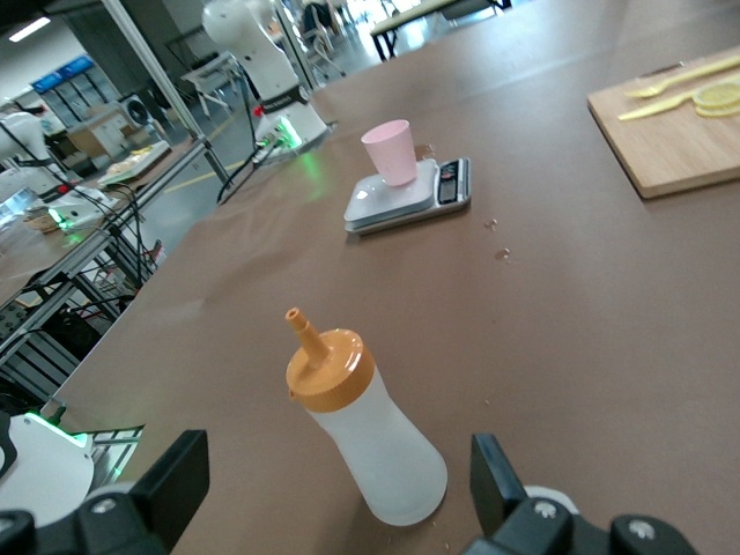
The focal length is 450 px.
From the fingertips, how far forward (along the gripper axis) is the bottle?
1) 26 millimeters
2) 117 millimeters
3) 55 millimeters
2) 117 millimeters
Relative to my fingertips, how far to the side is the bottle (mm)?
Right 7 millimeters.
